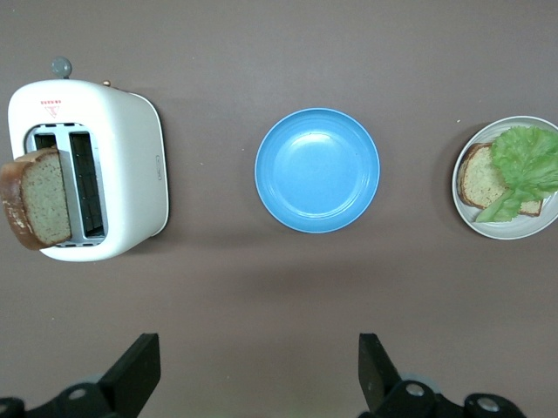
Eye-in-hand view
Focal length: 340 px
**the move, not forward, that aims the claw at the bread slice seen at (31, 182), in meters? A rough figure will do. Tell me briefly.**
The move is 0.25 m left and 0.08 m up.

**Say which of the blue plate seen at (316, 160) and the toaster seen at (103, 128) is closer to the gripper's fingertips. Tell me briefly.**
The nearer one: the toaster.

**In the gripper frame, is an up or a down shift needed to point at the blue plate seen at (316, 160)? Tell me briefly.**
The gripper should go up.

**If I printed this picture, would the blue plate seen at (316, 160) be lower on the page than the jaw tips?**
No.

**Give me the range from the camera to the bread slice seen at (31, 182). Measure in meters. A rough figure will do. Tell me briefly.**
Looks like 0.35 m.

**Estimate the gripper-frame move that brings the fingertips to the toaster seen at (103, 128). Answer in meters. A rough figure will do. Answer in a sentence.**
Move the gripper 0.20 m left, 0.14 m up and 0.25 m forward.

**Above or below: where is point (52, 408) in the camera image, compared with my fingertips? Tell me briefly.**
In the camera image, point (52, 408) is below the fingertips.

